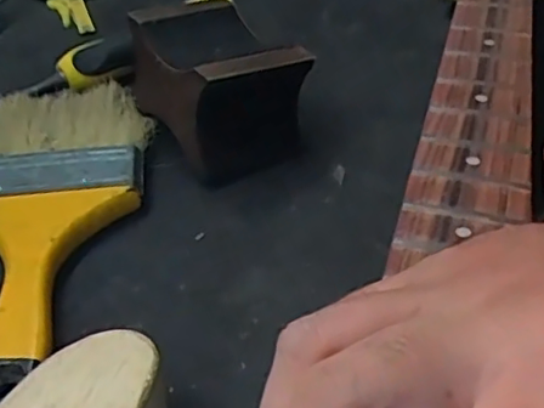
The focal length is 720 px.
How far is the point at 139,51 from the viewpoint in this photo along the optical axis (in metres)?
0.402

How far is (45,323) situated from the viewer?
290 mm

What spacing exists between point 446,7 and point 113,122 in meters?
0.271

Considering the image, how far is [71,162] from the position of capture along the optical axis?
36.5cm

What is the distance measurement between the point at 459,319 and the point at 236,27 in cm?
25.9

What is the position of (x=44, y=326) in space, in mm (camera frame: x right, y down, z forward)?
(-92, 49, 287)

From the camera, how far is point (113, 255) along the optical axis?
1.103 feet

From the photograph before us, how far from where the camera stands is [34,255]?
1.036ft

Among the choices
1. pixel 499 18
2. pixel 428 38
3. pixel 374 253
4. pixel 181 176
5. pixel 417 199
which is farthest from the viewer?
pixel 428 38

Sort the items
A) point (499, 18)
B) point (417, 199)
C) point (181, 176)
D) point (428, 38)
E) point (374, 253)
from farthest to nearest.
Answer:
point (428, 38) > point (499, 18) > point (181, 176) > point (374, 253) > point (417, 199)

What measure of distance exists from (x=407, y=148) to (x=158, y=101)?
0.139 m

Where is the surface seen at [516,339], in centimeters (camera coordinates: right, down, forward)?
(5.9, 3.2, 17.8)

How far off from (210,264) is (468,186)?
0.388 ft

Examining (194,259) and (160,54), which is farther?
(160,54)

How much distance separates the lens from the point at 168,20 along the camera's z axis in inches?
15.37

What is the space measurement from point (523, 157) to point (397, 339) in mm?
176

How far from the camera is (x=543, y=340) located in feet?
0.572

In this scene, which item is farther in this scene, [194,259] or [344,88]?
[344,88]

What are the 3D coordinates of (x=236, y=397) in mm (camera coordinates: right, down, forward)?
(-14, 74, 278)

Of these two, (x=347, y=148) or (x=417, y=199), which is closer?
(x=417, y=199)

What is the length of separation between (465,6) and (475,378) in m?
0.316

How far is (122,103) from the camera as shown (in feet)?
1.322

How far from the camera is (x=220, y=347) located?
297 mm
